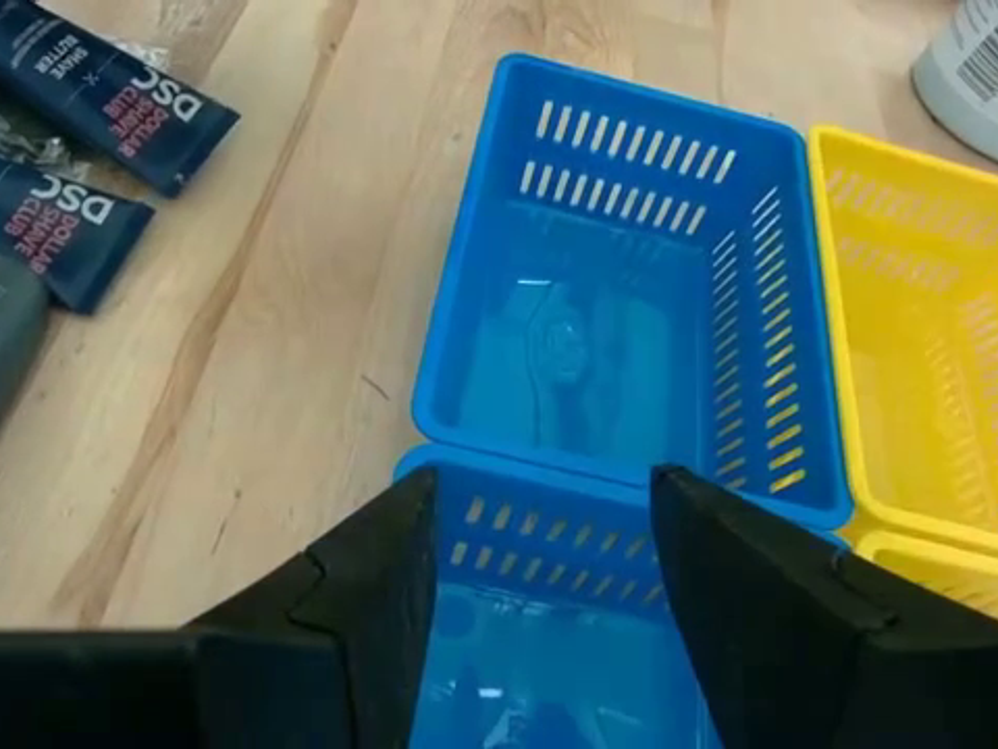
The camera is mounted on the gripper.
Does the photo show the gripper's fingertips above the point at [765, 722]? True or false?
True.
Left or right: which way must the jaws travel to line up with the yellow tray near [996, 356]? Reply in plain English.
Relative to my fingers, the yellow tray near [996, 356] is on my right.
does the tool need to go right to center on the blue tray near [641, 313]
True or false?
true
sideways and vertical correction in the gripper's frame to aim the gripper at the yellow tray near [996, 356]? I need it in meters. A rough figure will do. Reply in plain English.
The in-plane displacement from the gripper axis to the yellow tray near [996, 356] amounts to 0.19 m right and 0.03 m down.
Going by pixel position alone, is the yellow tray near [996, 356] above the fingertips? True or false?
True.
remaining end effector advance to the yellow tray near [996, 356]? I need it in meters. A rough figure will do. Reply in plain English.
In the pointing direction, the distance still to close between the jaws and the yellow tray near [996, 356] is 0.15 m.
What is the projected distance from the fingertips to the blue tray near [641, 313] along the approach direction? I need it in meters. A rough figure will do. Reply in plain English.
For the fingertips to be even with the blue tray near [641, 313], the arm must advance 0.16 m.
